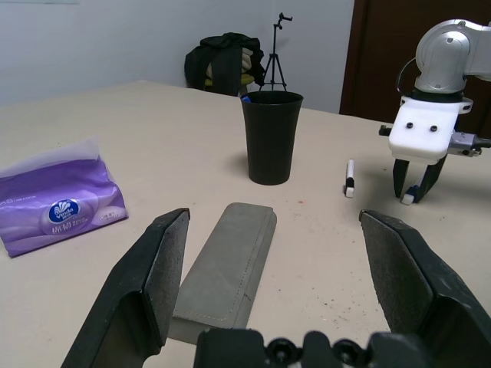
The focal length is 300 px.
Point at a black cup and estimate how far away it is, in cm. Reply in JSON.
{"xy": [271, 111], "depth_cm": 35.9}
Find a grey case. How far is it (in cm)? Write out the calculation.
Position in the image: (219, 287)
Edge pixels: (193, 264), (258, 283)
Apparent span = √((258 - 193)² + (283 - 264)²) = 68 px
Physical span ≈ 5.6 cm
Depth = focal length × physical span / apparent span = 300 × 5.6 / 68 = 24.7 cm
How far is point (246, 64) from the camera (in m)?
1.723
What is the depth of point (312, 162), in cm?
48.5
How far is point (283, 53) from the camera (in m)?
2.306
